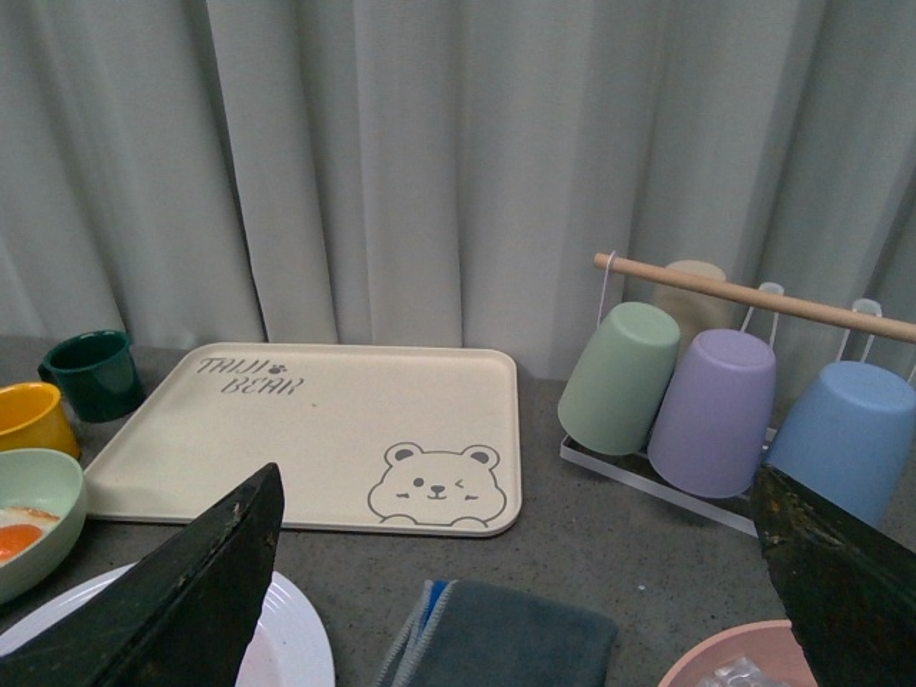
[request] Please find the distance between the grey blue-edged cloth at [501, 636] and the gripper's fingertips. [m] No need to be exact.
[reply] 0.30 m.
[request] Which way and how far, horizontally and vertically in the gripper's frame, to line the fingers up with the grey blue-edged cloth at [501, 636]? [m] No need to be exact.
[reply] Right 0.02 m and down 0.26 m.
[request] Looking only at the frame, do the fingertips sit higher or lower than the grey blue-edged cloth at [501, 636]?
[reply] Higher.
